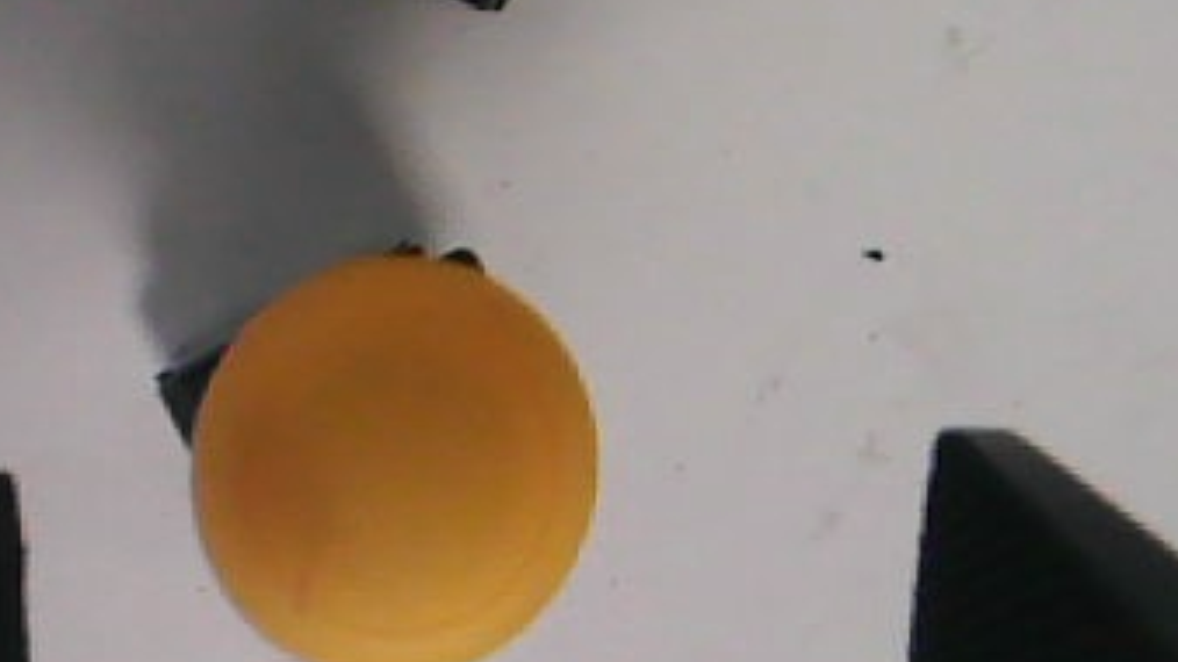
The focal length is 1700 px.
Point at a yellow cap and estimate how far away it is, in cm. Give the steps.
Location: (395, 423)
Opposite edges: (196, 466), (594, 466)
Apparent span = 594 - 196 = 398 px
Physical span ~ 3.9 cm
Distance from the camera = focal length * physical span / apparent span = 1700 * 3.9 / 398 = 16.7 cm
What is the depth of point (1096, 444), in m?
0.260
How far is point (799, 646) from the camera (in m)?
0.249
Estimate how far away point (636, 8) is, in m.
0.251
